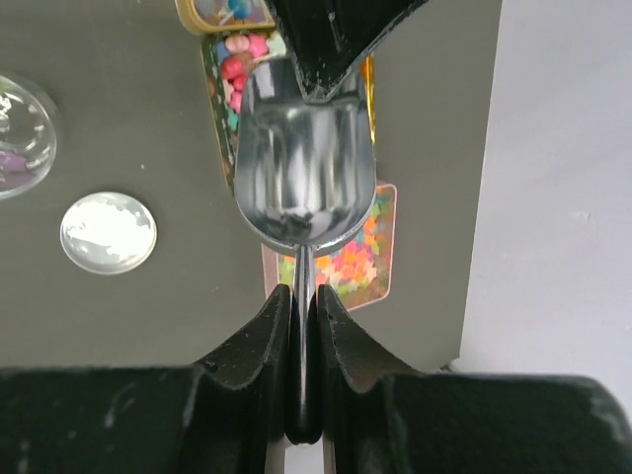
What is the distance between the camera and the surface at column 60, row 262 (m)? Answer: The camera is 0.384 metres from the surface at column 60, row 262.
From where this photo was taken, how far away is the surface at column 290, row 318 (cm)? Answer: Maybe 11.7 centimetres.
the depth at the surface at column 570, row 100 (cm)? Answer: 49.7 centimetres, roughly.
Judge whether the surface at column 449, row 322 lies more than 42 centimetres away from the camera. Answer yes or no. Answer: yes
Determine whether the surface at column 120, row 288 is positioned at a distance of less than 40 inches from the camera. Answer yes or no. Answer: yes
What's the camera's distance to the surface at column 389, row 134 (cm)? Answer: Its depth is about 52.3 centimetres.
